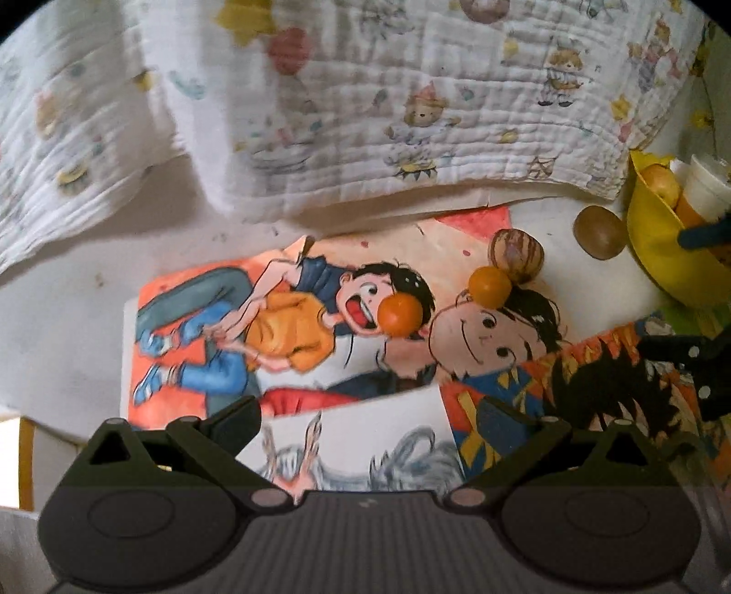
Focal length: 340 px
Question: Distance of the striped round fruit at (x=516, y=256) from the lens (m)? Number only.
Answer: 0.250

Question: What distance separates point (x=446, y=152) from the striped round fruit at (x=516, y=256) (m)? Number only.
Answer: 0.099

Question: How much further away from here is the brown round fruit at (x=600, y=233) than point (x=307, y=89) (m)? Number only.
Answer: 0.132

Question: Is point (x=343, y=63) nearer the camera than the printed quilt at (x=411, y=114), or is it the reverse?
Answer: point (x=343, y=63)

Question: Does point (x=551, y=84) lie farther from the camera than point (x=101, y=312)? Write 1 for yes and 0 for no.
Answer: 0

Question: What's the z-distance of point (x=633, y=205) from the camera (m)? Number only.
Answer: 0.278

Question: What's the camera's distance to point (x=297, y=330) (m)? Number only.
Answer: 0.259

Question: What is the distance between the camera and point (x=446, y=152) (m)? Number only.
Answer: 0.225

